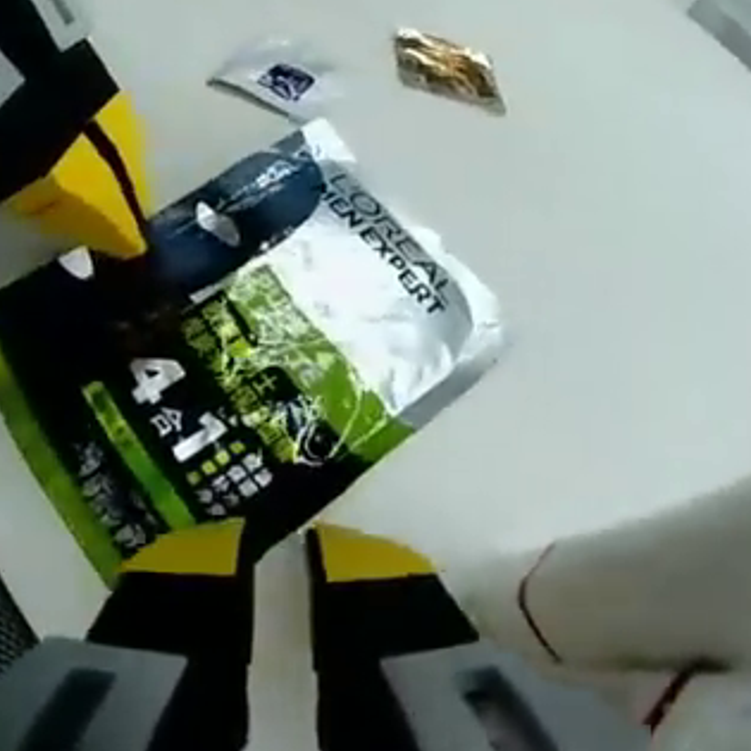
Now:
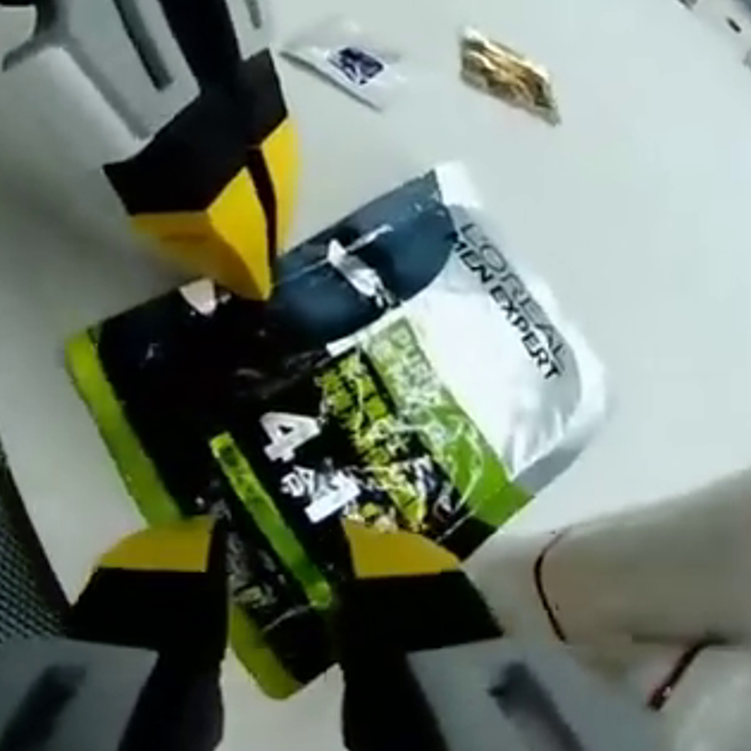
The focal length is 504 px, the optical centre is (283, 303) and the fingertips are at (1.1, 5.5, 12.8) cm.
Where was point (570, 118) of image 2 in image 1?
[513, 105]
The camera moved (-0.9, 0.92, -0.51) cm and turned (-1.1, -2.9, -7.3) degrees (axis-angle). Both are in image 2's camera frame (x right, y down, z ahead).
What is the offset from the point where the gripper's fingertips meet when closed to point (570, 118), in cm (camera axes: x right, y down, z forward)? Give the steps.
In image 1: (513, 105)
Lens distortion: too large to triangulate
Depth by eye ≈ 24.7 cm
Right of the camera ≈ 17.0 cm
Down from the camera ≈ -10.9 cm
From the fingertips = (right, down, depth) - fingertips = (17.0, -10.9, 24.7) - (1.1, 5.5, 12.8) = (15.9, -16.4, 11.9) cm
Would closing now pinch that exact spot? no
